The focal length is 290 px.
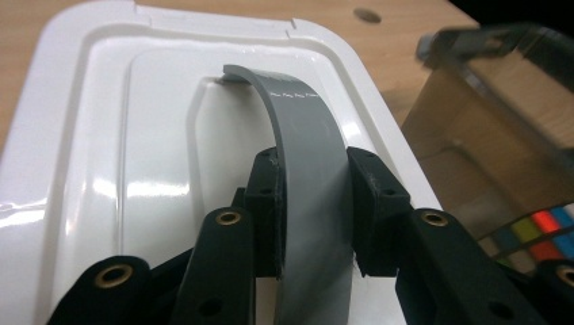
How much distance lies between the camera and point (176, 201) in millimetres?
116

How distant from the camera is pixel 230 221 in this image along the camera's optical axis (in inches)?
2.85

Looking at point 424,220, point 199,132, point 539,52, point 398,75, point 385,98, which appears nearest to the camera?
point 424,220

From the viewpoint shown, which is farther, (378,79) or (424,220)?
(378,79)

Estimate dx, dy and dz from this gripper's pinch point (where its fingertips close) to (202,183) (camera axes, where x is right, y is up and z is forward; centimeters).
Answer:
(-4.6, -0.1, 1.3)

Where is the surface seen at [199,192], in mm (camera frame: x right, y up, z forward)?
(-37, -13, 123)

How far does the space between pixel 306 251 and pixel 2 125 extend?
0.298 m

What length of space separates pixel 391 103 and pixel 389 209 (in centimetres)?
31.9

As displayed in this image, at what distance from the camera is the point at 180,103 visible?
0.158 meters

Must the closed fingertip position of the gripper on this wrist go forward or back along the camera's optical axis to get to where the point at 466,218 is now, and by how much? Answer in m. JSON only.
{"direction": "forward", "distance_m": 0.153}

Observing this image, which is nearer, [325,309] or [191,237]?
[325,309]

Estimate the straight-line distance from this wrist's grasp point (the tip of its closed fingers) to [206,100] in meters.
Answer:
0.084

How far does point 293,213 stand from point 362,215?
2.0 cm

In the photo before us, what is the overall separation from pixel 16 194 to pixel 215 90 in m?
0.102

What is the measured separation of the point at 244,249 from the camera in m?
0.061

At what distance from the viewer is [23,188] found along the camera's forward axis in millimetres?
90

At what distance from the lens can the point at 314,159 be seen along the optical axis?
3.44 inches

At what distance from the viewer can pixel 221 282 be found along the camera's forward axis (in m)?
0.053

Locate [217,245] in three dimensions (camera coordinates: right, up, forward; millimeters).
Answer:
(-15, -18, 62)

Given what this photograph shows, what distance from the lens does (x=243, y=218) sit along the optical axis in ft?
0.232

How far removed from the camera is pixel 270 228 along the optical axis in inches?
3.01

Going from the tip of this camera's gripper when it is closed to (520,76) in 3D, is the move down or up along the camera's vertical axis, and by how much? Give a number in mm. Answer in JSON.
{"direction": "up", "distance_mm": 89}

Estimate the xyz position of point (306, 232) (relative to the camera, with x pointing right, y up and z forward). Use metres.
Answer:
(0.005, -0.019, 0.080)

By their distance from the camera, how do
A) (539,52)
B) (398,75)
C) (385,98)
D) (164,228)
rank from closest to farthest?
(164,228) < (539,52) < (385,98) < (398,75)

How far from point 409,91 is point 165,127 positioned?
0.338 m

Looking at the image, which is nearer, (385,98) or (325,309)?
(325,309)
